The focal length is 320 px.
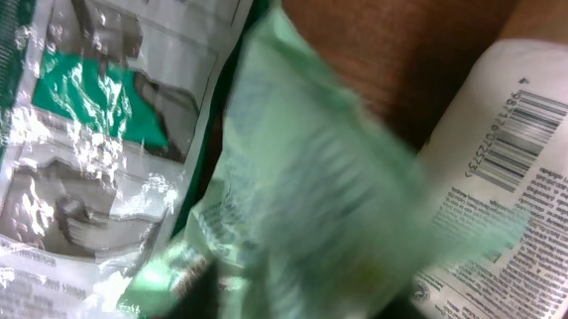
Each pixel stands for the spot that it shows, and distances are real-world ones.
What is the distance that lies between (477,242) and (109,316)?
5.20 inches

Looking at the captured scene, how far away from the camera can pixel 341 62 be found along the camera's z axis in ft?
0.388

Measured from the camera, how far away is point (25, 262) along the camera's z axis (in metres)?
0.112

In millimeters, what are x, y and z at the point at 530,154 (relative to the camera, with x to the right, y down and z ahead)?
(66, -1, 85)

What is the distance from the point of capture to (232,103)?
4.20 inches

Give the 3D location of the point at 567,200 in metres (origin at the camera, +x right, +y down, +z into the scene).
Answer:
(0.074, 0.011, 0.083)

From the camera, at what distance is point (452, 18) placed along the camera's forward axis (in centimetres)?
11.5

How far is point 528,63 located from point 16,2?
0.477 feet

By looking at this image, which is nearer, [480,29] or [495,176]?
[495,176]

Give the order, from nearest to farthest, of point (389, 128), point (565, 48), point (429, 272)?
point (565, 48) < point (429, 272) < point (389, 128)

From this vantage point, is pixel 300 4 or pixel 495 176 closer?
pixel 495 176

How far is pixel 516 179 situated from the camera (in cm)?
8.7

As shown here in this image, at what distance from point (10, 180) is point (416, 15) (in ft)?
0.492

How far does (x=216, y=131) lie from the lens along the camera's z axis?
11.1 centimetres

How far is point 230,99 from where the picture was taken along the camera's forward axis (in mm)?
108

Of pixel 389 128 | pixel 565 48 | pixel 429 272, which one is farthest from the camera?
pixel 389 128

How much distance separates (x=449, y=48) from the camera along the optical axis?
11.8 centimetres

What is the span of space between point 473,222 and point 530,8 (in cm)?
6.3

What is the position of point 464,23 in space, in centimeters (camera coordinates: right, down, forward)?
(6.6, -5.0, 11.6)

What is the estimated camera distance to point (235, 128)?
0.104 metres

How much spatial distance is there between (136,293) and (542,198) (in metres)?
0.134

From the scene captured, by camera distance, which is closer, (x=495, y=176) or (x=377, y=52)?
(x=495, y=176)

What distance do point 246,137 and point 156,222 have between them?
4.5cm
